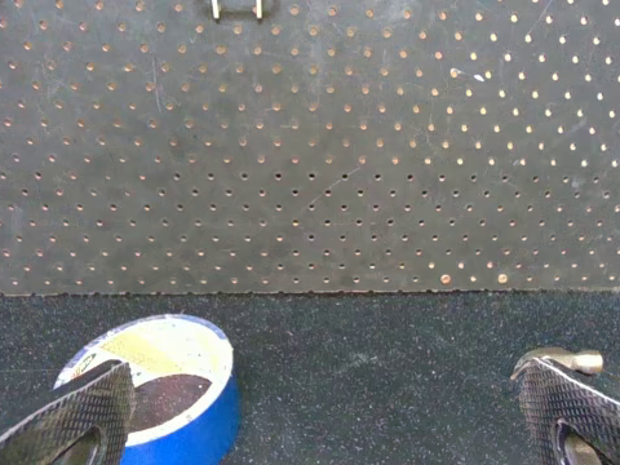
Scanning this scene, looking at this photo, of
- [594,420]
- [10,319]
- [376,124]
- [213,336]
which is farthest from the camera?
[10,319]

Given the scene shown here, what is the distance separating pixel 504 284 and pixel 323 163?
0.193 meters

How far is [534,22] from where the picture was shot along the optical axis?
0.284 meters

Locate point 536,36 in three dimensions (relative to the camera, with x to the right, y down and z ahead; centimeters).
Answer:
(15.8, -13.7, 28.7)

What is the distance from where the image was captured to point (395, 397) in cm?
27.3

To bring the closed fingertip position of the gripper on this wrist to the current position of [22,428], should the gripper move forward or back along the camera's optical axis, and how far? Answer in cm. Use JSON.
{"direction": "back", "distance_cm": 3.1}

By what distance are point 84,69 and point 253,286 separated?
7.92 inches

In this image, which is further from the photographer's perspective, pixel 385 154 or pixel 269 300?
pixel 269 300

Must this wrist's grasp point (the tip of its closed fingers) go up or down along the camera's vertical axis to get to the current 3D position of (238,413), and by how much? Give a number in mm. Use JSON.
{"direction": "down", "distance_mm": 78}

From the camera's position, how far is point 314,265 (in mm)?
355

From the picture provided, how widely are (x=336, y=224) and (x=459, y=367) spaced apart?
14.1cm

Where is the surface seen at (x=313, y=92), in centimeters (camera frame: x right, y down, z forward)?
(0.3, -10.0, 30.3)

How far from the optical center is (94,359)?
24.3 cm

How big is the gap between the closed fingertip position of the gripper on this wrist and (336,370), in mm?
205

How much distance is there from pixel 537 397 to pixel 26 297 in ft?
1.300

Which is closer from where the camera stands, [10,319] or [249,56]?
[249,56]

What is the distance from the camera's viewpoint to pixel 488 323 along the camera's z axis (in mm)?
332

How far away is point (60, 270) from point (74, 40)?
7.03 inches

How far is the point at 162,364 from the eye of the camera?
0.930 feet

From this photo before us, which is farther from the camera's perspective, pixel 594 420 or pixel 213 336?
pixel 213 336

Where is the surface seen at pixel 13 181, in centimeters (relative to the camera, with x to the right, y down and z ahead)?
(-22.2, -3.8, 32.7)

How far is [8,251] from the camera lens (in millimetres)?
348

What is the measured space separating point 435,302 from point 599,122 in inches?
7.42

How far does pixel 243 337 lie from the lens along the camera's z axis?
1.054 ft

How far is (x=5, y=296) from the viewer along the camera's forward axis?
0.364 meters

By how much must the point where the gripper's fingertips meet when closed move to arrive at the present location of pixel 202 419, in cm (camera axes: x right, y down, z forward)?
(-6.1, 6.5, 12.1)

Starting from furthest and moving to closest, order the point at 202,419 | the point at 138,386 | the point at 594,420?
the point at 138,386 → the point at 202,419 → the point at 594,420
